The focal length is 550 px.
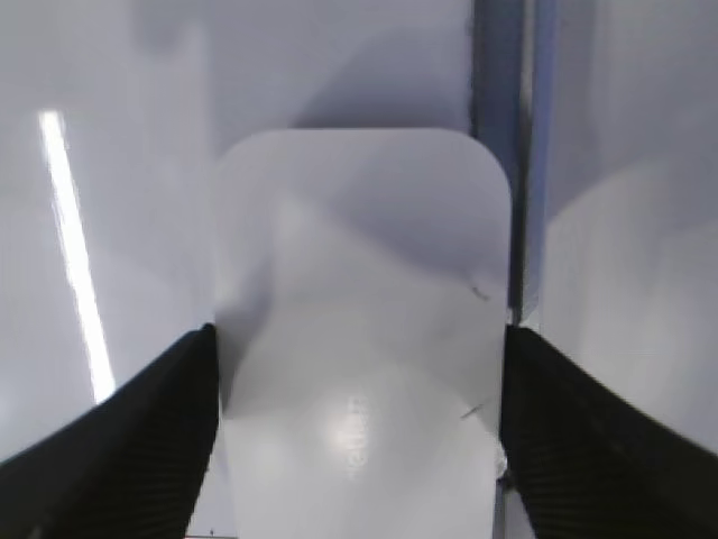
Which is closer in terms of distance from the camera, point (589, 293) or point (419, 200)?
point (419, 200)

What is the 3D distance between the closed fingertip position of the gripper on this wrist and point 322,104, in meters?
0.063

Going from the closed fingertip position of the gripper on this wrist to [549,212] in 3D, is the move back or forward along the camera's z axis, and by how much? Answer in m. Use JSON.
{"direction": "forward", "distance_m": 0.023}

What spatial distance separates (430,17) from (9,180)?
0.118 metres

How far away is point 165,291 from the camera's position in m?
0.158

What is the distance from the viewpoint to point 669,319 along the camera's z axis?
6.08 inches

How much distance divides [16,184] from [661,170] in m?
0.169

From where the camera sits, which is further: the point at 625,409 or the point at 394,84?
the point at 394,84

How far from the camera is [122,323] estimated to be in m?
0.163

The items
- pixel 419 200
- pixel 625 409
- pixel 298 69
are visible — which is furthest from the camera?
pixel 298 69

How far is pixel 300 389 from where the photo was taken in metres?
0.120

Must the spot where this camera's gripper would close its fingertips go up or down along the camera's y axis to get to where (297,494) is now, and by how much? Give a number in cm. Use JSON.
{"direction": "down", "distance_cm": 3.1}

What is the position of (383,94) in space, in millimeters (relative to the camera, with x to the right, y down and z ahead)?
(5, -37, 132)

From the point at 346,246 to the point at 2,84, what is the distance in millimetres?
101

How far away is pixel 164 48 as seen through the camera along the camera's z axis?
0.134 metres

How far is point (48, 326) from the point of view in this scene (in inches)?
6.51

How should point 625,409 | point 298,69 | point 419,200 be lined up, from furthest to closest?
1. point 298,69
2. point 419,200
3. point 625,409

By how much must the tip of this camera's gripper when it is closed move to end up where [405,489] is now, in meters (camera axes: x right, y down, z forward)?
(0.011, 0.030, 0.006)

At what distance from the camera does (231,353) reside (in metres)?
0.119

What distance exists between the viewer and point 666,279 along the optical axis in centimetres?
15.0

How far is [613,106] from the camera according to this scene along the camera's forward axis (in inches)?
5.32

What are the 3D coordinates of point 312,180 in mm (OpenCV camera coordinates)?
(-10, -14, 110)

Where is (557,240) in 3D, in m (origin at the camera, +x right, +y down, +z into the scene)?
(0.053, -0.002, 0.148)

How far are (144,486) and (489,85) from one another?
0.107 meters

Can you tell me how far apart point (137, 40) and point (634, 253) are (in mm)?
138

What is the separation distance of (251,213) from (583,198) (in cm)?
8.6

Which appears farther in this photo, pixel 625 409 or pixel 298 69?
pixel 298 69
